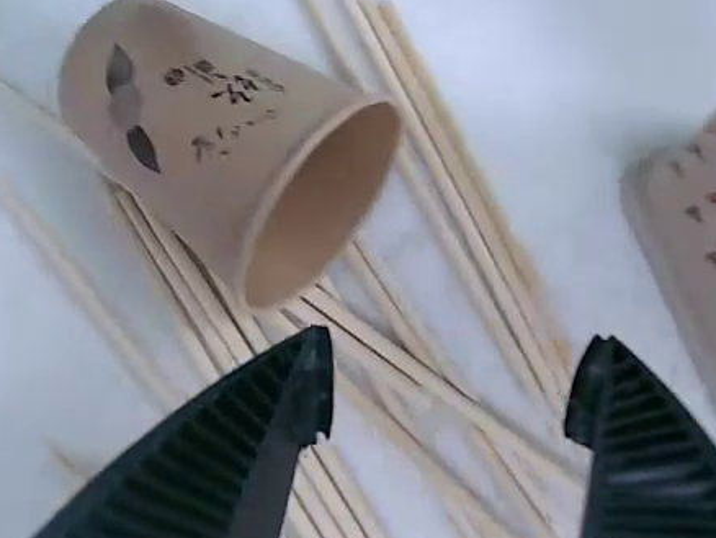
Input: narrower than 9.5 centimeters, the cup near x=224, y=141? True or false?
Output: true
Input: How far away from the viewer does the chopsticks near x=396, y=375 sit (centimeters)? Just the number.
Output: 24.7
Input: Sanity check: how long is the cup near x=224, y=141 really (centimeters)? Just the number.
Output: 9.9
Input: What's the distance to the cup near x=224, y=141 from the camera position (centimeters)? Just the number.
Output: 17.8
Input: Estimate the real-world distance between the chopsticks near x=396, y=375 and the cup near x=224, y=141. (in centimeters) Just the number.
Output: 10.5
